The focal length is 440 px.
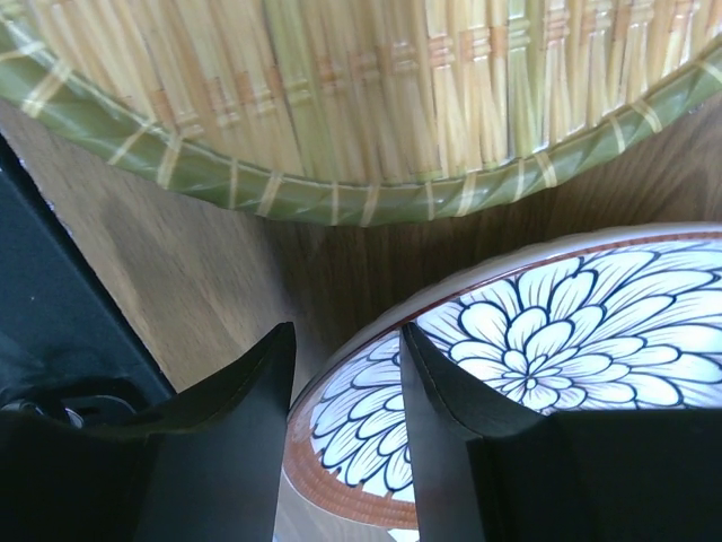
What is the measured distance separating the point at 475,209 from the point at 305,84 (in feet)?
0.151

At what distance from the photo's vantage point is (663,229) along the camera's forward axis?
0.360ft

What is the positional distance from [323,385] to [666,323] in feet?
0.407

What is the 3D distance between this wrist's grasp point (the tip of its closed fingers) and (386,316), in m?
0.024

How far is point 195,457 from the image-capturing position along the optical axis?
6.1cm

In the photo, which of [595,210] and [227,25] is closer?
[227,25]

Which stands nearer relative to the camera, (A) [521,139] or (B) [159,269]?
(A) [521,139]

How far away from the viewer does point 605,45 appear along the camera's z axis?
0.281 feet

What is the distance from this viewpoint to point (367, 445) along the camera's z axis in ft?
0.645

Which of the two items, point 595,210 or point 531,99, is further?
point 595,210

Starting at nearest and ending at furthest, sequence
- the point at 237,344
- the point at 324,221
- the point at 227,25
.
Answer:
the point at 227,25
the point at 324,221
the point at 237,344

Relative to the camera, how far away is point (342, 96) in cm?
8.9

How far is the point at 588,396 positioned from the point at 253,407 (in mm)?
164

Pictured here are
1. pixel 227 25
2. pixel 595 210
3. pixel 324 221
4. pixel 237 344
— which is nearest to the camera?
pixel 227 25

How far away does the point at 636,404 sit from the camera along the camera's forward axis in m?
0.197

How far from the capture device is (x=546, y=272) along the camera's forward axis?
5.35 inches

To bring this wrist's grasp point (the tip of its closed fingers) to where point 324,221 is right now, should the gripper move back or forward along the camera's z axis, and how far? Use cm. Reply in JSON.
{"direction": "back", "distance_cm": 4.8}

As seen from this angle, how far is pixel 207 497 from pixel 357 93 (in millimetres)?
77

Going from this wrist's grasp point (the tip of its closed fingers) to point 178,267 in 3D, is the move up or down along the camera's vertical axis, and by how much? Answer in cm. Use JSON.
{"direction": "up", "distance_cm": 2.2}

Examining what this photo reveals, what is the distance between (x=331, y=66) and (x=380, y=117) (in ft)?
0.047

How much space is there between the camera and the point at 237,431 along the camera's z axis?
0.264 ft

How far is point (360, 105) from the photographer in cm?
9.1

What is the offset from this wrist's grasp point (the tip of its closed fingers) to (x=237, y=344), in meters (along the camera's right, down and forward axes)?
(-0.042, 0.008, 0.020)

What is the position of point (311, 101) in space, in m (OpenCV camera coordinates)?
(-0.011, -0.035, 0.089)

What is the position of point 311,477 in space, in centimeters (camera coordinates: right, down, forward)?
(-2.2, 8.6, 18.7)

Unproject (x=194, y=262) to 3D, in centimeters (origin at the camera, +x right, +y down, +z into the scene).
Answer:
(-5.3, -0.3, 13.8)
